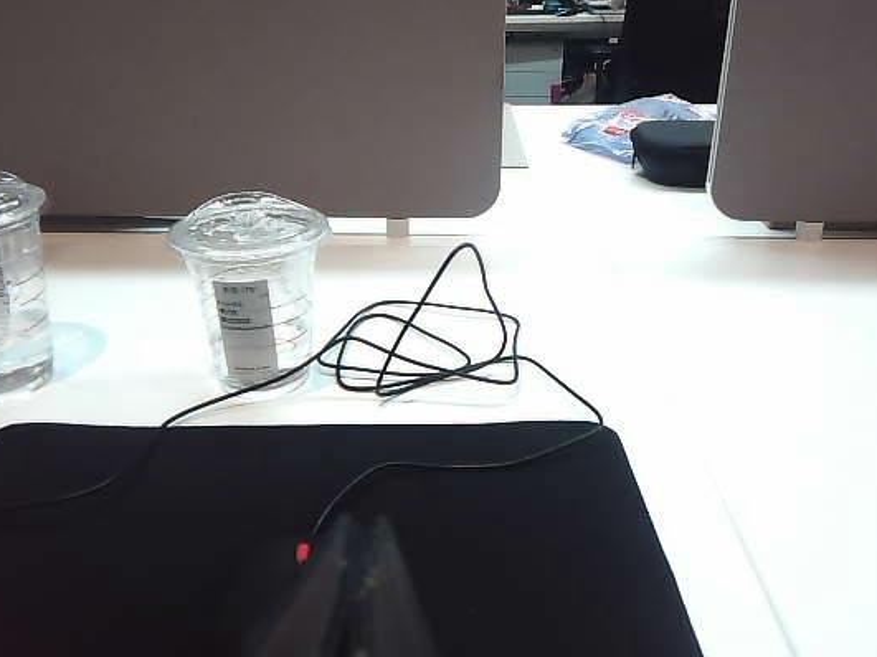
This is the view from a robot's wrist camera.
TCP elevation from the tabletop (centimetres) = 19
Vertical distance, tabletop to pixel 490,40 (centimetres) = 19
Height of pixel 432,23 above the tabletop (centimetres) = 21
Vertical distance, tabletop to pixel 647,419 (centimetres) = 0
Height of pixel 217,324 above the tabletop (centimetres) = 5
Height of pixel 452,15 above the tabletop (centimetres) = 21
